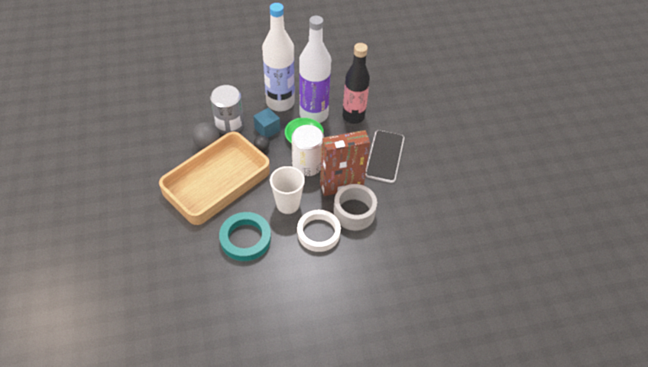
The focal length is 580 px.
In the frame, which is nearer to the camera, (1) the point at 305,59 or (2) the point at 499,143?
(1) the point at 305,59

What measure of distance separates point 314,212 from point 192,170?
325mm

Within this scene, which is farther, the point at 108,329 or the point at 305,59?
the point at 305,59

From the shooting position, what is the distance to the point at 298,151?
1346 millimetres

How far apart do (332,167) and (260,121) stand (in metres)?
0.263

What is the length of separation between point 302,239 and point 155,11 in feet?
3.069

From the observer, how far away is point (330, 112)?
1544 mm

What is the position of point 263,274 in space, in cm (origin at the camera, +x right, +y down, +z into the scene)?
(-13.1, 19.5, 125.7)

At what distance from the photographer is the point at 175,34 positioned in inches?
67.39

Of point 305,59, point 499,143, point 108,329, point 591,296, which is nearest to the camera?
point 108,329

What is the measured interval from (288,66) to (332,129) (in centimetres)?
19.9

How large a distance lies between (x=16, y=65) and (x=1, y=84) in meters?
0.078

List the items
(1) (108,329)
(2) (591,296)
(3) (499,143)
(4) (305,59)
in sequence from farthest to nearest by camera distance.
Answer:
(3) (499,143) → (4) (305,59) → (2) (591,296) → (1) (108,329)

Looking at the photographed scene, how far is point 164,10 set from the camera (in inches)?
69.87

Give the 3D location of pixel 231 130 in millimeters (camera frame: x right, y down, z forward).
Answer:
(-232, -134, 1470)

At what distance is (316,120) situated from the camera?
151.0 centimetres

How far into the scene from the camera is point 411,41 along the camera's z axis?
5.659ft

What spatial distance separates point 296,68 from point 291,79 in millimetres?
179

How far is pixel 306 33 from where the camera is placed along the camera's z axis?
1.732 meters

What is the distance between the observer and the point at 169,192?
4.364ft

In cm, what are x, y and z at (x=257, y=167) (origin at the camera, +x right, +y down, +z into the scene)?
(-16.4, -4.0, 142.5)

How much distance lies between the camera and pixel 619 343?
3.902 feet

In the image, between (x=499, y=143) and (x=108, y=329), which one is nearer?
(x=108, y=329)
